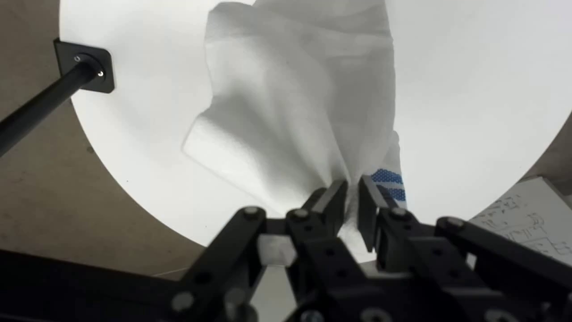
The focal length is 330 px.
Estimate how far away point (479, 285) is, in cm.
8.4
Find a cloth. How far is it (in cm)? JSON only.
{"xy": [292, 132], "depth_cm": 17.6}
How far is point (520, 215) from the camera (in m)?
1.543
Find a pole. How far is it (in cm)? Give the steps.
Position in the image: (20, 122)
Edges: (34, 97), (48, 113)
Size in pixels = √((48 - 34)² + (113 - 97)²) = 21 px
Real size ≈ 2.8 cm
Depth = focal length · real size / size in pixels = 330 · 2.8 / 21 = 44.0 cm
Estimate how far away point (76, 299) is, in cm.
25.7
